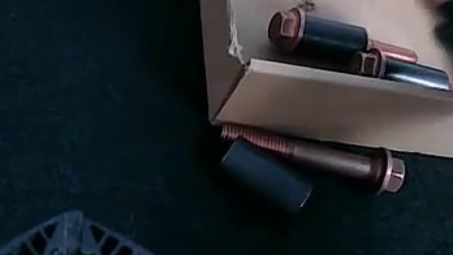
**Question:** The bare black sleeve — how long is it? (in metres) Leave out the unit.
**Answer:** 0.034

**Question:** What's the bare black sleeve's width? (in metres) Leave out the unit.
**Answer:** 0.013

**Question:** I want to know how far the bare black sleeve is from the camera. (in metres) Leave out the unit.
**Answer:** 0.215

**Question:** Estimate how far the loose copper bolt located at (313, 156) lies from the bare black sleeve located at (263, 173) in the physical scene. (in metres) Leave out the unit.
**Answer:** 0.026

